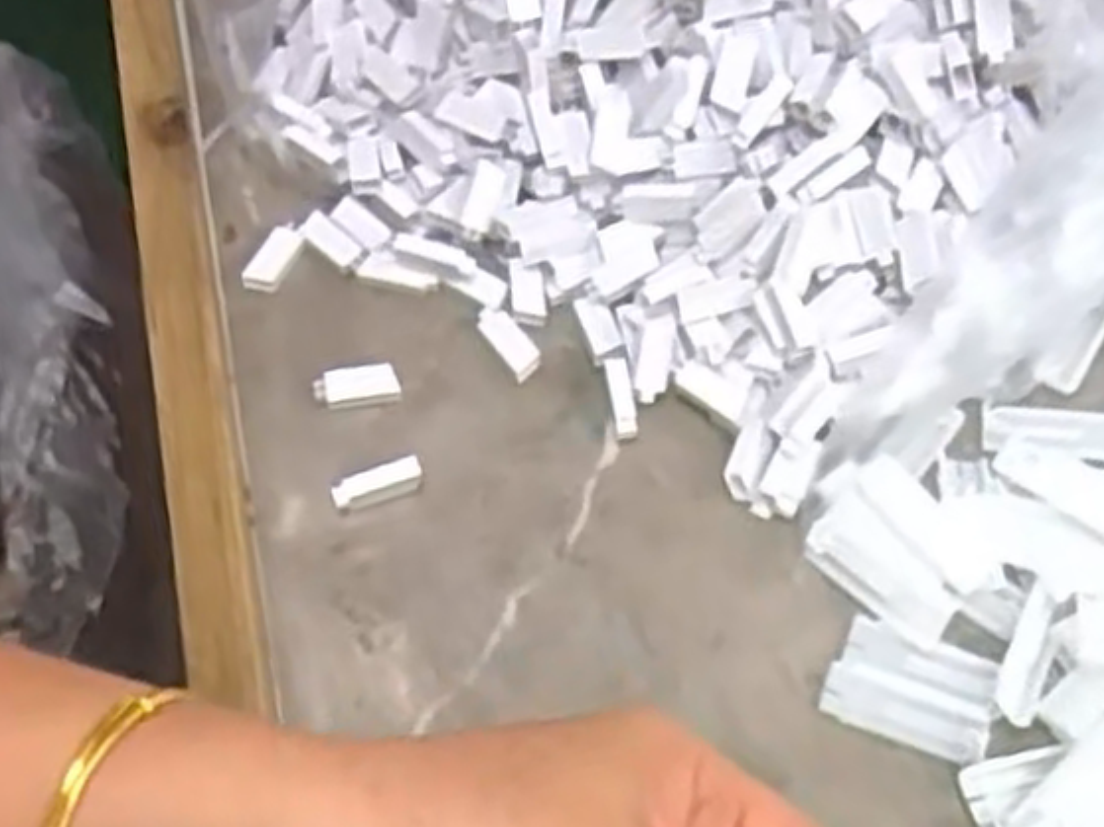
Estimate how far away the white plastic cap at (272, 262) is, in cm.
44.9
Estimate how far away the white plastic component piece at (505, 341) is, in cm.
43.5
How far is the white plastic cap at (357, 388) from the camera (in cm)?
42.6
